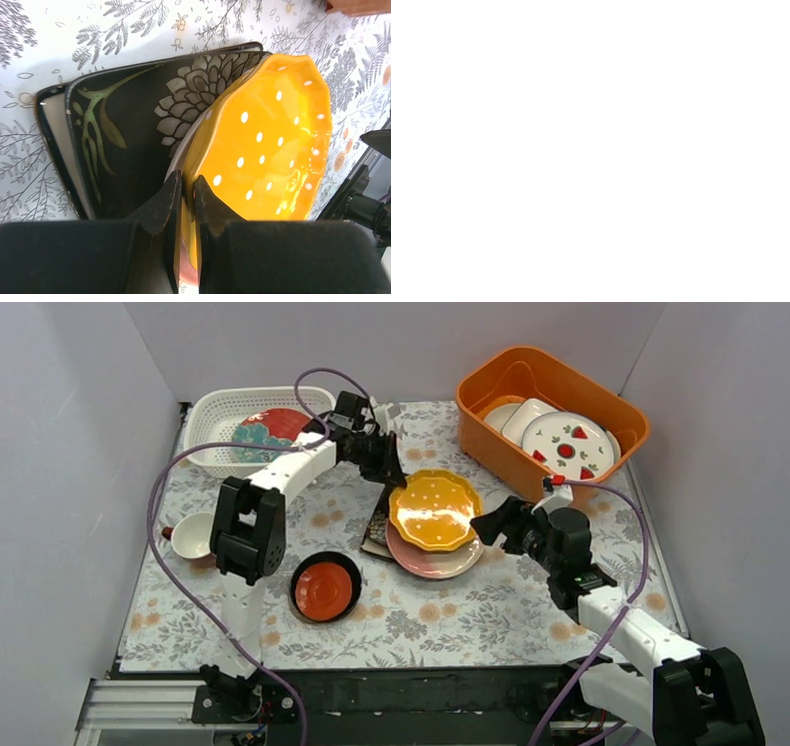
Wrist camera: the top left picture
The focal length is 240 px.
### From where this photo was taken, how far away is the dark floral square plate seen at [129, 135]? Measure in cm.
17.7 cm.

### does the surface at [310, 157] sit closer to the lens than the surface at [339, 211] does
Yes.

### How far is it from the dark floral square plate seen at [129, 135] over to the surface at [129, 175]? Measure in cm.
3.1 cm.

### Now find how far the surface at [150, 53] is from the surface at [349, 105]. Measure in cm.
39.5 cm.

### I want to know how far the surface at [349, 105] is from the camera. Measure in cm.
42.6 cm.

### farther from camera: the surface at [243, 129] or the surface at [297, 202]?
The surface at [297, 202].

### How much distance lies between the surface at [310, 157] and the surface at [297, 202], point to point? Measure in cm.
5.1 cm.

